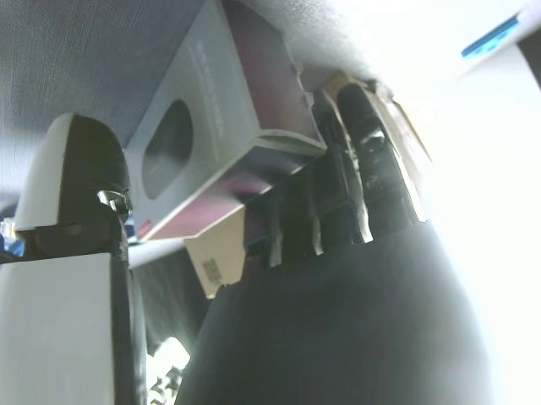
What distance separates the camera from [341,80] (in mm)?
214

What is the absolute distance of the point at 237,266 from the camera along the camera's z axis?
339 mm

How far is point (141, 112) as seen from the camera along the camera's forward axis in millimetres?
148

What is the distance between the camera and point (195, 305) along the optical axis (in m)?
0.871
